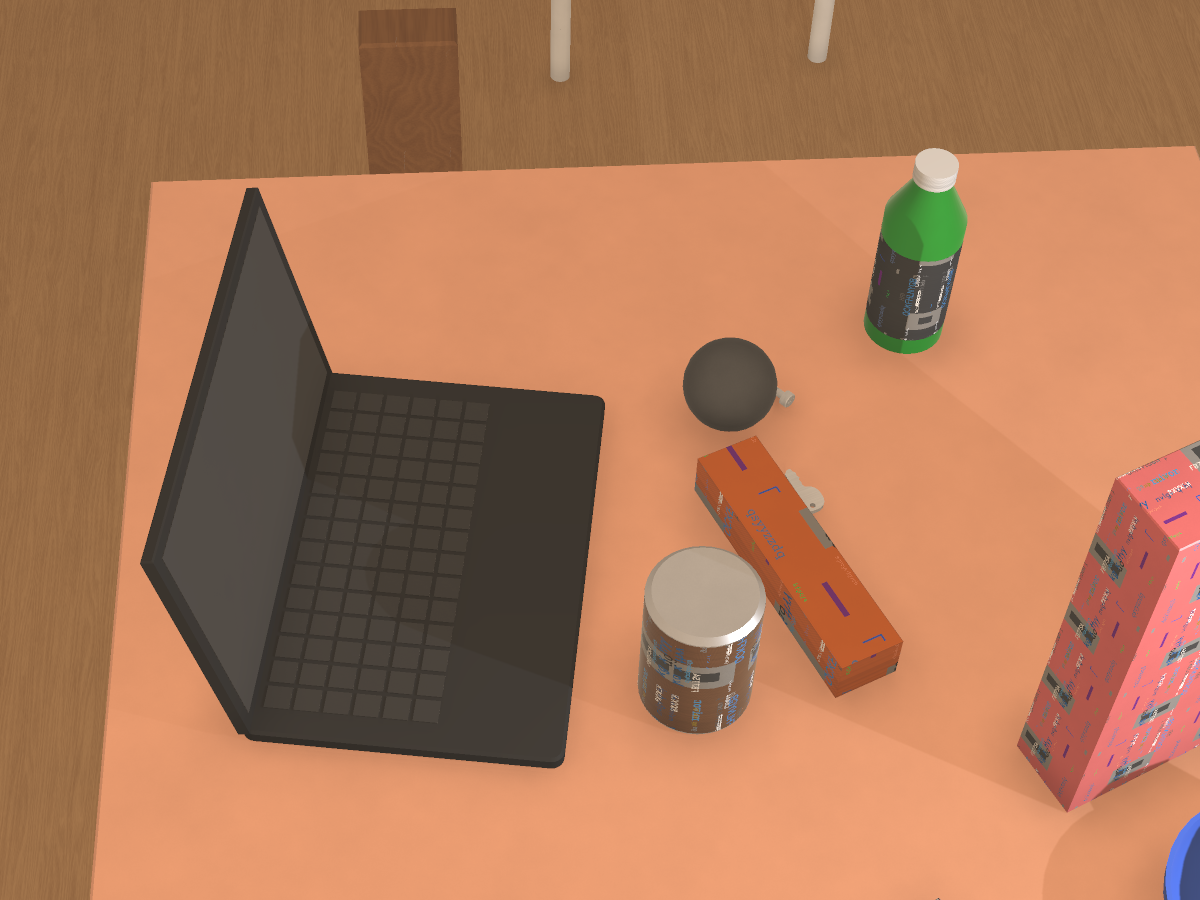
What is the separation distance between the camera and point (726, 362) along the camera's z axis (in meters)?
1.404

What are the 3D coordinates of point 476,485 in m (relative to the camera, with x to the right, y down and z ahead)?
(-0.085, 0.024, 1.399)

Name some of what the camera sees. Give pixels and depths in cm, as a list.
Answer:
- key [806,492]: 141.3 cm
- box [798,566]: 133.3 cm

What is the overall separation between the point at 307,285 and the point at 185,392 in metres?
0.132

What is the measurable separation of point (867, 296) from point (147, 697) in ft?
2.003

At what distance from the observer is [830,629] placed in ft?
4.274

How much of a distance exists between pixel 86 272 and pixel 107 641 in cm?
58.6

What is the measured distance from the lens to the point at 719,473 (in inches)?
54.29

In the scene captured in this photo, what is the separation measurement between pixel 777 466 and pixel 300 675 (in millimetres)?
350

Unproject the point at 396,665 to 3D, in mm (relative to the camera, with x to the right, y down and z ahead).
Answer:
(-131, 139, 1306)

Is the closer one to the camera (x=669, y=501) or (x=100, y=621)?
(x=669, y=501)

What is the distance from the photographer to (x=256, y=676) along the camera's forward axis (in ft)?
4.225

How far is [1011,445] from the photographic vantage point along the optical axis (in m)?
1.449

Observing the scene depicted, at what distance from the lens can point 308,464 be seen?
140.3 centimetres

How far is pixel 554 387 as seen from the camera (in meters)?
1.471

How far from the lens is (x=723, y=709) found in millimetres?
1273

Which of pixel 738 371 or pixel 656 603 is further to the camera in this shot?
pixel 738 371

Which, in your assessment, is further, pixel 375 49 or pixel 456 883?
pixel 375 49
